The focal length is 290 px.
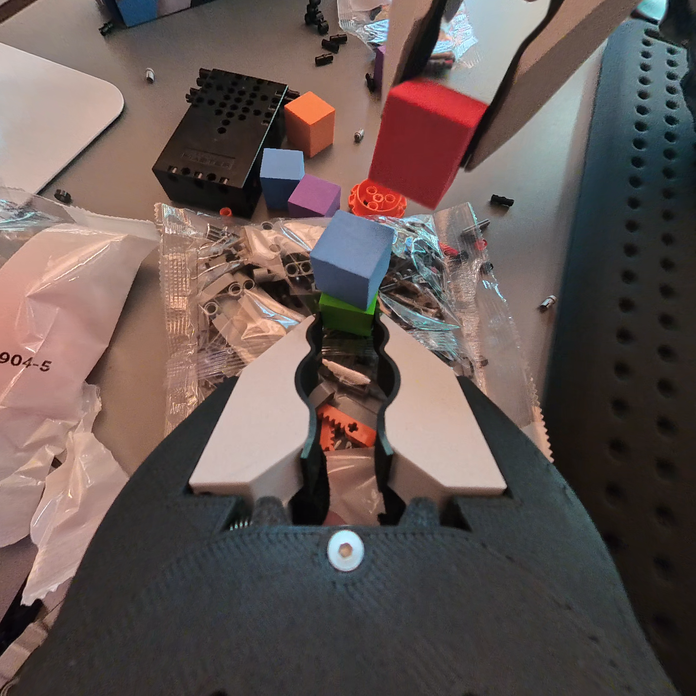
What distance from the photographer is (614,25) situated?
0.243 ft

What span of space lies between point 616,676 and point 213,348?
6.15 inches

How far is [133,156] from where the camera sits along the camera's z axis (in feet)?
0.692

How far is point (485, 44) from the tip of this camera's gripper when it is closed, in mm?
345

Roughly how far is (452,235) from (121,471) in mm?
233

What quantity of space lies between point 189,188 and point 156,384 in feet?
0.407

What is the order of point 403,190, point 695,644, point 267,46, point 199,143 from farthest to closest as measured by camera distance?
point 267,46 > point 199,143 > point 695,644 > point 403,190

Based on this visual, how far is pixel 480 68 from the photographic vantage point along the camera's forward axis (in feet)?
0.905

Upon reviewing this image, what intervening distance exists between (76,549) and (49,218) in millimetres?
162

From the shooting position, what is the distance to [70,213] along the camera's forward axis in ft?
0.507

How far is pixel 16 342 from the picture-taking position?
126mm

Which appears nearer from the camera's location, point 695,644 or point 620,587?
point 620,587

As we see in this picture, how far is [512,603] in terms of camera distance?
1.71 inches

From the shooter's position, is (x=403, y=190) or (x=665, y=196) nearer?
(x=403, y=190)

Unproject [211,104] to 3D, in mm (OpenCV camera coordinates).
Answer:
(-95, -170, 203)

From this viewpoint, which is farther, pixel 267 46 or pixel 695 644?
pixel 267 46

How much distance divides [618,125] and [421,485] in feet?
1.097

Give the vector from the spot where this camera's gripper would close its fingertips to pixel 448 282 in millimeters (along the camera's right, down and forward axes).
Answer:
(64, -26, 34)

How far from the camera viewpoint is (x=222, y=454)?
0.069 metres

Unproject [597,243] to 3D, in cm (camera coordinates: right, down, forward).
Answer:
(16.6, -6.9, 19.4)

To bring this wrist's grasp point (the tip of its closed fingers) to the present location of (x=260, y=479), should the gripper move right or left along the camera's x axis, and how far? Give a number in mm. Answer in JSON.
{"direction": "left", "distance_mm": 19}

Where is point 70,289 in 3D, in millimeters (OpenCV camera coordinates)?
(-133, -28, 140)

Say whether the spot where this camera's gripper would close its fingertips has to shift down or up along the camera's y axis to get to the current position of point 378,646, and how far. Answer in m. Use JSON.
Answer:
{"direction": "down", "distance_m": 0.056}

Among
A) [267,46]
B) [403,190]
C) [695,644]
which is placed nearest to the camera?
[403,190]

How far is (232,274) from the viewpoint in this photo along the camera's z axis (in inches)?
6.29

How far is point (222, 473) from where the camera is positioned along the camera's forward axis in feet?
0.214

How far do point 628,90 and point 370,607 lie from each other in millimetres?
405
